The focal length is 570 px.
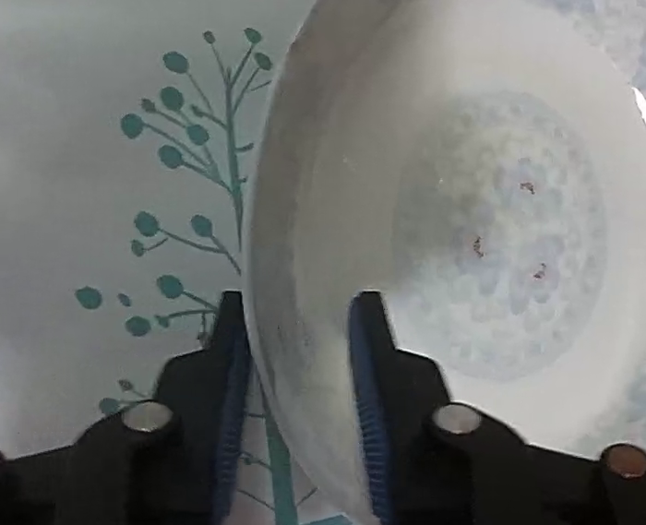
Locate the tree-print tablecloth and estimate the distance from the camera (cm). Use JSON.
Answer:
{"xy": [1, 23], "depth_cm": 10.3}

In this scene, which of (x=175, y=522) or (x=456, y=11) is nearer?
(x=175, y=522)

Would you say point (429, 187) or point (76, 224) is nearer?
point (76, 224)

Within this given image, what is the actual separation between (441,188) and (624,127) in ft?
0.252

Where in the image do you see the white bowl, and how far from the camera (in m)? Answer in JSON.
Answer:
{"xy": [490, 171], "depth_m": 0.154}

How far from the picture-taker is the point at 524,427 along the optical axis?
159mm

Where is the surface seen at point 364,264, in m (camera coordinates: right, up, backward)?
(0.010, -0.001, -0.136)

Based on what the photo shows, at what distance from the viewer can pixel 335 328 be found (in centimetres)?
13.0

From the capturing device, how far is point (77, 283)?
0.114 m

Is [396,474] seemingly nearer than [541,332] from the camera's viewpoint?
Yes

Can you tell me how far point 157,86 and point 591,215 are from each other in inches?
5.46

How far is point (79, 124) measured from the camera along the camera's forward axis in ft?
0.367

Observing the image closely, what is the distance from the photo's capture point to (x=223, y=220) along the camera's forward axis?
12.6cm

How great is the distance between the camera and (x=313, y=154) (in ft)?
0.401

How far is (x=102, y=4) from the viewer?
11.2 centimetres

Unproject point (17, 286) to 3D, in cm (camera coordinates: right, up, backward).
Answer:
(-6.4, -0.7, -10.8)

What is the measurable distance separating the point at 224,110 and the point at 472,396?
0.330ft

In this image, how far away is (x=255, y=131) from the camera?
0.420ft
